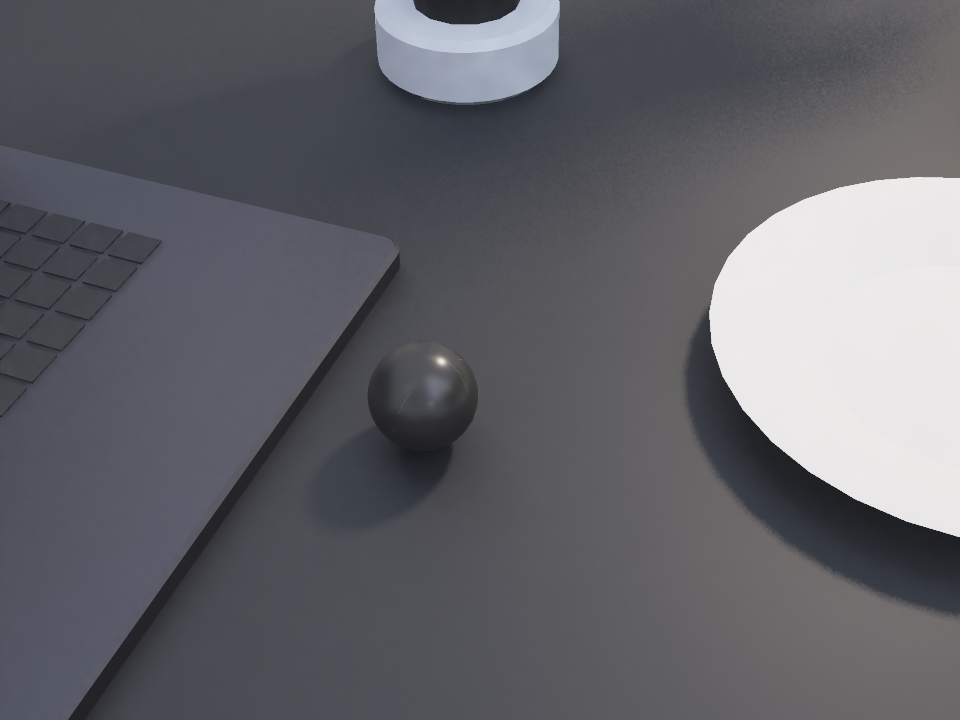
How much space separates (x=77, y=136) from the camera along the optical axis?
670 millimetres

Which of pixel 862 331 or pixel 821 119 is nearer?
pixel 862 331

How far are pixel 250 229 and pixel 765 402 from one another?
229 millimetres

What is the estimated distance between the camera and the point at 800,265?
0.57 meters

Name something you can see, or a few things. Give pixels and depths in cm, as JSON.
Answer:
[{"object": "ball", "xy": [422, 395], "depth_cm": 48.7}]

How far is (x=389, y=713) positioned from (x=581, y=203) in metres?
0.27

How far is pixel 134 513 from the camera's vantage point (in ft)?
1.57

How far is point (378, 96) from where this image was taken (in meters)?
0.69

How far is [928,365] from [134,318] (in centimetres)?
30.8

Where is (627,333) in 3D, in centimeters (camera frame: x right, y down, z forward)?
(5.9, -1.1, 56.0)

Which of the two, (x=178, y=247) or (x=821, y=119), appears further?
(x=821, y=119)

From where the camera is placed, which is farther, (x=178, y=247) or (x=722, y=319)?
(x=178, y=247)

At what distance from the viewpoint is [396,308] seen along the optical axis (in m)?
0.57

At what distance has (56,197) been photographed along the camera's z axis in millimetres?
614

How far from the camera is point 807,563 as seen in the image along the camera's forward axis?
1.551ft

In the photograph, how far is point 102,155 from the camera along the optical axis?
0.66 m

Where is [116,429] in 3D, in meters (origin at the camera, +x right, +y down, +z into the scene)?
(-0.131, 0.025, 0.508)

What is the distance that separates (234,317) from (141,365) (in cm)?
4.2
